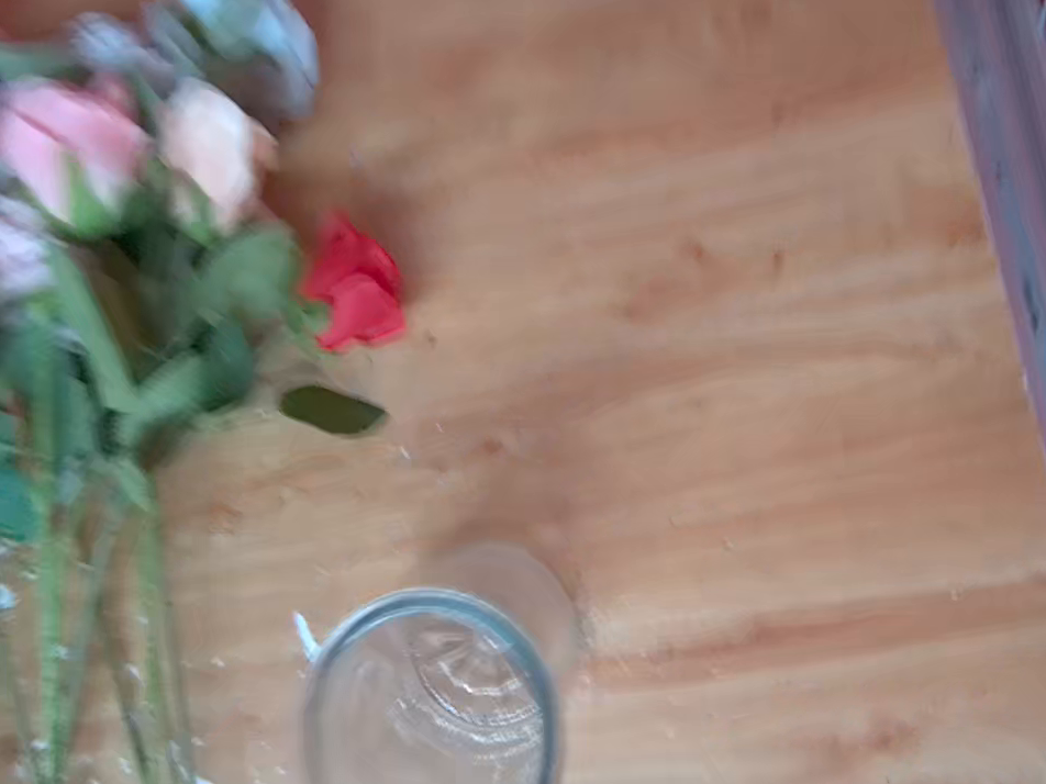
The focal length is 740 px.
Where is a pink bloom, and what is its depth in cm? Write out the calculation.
Location: (54, 125)
Edge pixels: (38, 204), (86, 91)
Size in pixels = √((86 - 38)² + (204 - 91)²) = 123 px
Physical size ≈ 5.0 cm
Distance = focal length × physical size / size in pixels = 740 × 5.0 / 123 = 30.1 cm
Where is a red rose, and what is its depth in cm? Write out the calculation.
Location: (354, 277)
Edge pixels: (303, 288), (398, 272)
Size in pixels = √((398 - 303)² + (288 - 272)²) = 96 px
Physical size ≈ 4.6 cm
Distance = focal length × physical size / size in pixels = 740 × 4.6 / 96 = 35.5 cm
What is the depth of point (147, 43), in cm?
35.4
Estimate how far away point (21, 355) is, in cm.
35.8
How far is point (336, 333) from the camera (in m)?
0.350
